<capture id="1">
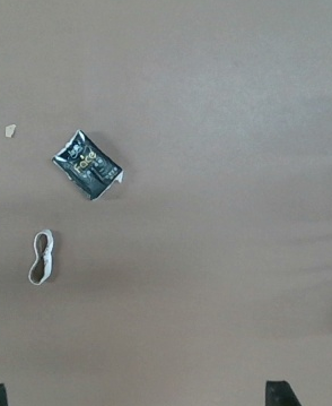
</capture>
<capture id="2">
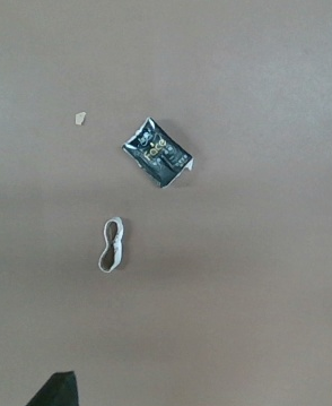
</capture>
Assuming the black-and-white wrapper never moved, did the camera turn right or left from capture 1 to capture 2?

Left.

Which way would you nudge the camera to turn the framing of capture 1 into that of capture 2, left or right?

Left.

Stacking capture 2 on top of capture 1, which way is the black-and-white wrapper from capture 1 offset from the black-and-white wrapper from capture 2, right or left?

Left.

